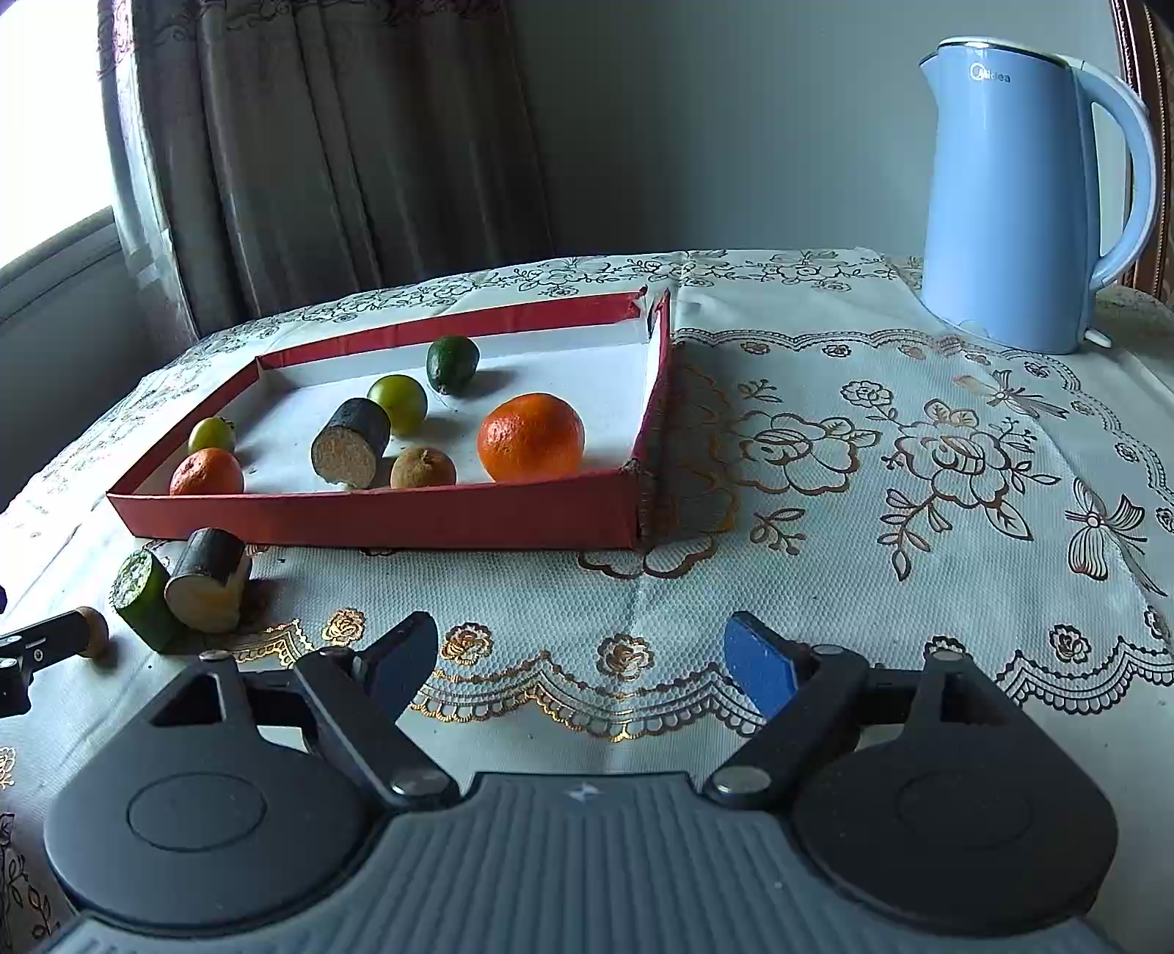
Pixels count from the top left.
- Suppose the light blue kettle gets towed away from the cut green fruit @ (454, 356). Which side of the light blue kettle is at the front, left or right? Answer in JSON.
- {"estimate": "right"}
- If the robot collected items in top-down order as shown in the photo, which of the small brown fruit @ (417, 465) or the light blue kettle would be collected earlier? Answer in JSON.
- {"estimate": "the light blue kettle"}
- From the camera's view, which of the two is not the rightmost: the light blue kettle or the round green fruit @ (401, 395)? Answer in JSON.
- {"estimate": "the round green fruit"}
